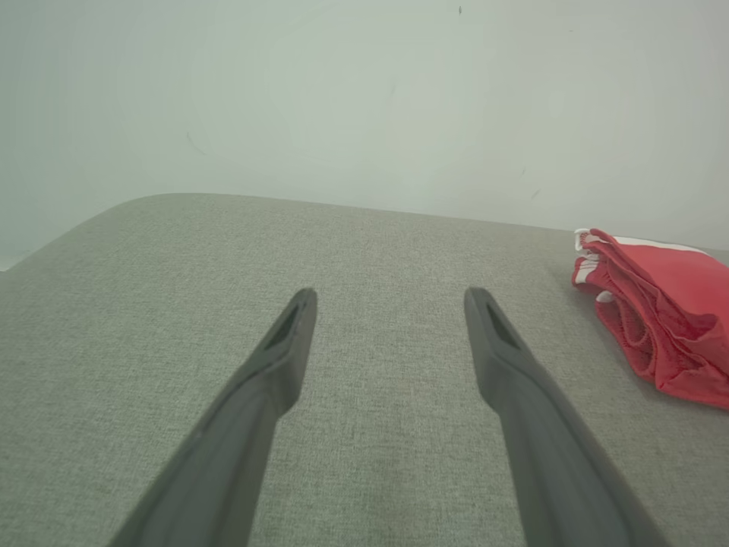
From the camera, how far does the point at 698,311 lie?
209 millimetres

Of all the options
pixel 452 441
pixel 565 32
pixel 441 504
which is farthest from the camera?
pixel 565 32

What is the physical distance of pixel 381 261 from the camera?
0.339 m

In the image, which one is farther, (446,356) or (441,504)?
(446,356)

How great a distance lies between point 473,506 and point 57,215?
84.6cm

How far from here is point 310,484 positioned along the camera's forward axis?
0.578 feet

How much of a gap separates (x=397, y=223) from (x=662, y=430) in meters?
0.311

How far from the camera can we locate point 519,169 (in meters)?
0.613

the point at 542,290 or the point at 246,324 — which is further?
the point at 542,290

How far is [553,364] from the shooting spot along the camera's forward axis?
240 mm

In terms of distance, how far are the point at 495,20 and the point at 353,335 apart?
51.7cm

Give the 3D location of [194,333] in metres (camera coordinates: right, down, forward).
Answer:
(-0.114, 0.041, 0.252)

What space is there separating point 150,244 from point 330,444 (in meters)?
0.274

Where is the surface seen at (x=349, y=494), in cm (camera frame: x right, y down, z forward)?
(-0.7, 10.8, 17.3)

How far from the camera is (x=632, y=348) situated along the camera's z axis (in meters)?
0.250

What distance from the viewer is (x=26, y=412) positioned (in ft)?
0.657

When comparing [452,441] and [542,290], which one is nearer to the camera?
[452,441]

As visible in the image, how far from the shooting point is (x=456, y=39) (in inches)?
20.89

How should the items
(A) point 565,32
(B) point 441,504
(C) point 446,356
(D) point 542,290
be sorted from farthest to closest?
(A) point 565,32 → (D) point 542,290 → (C) point 446,356 → (B) point 441,504

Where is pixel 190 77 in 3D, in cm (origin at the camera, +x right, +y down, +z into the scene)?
(-26.4, -29.8, 57.7)

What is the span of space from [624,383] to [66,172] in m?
0.852

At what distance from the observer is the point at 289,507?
0.168 m

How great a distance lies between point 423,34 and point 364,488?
1.904 feet
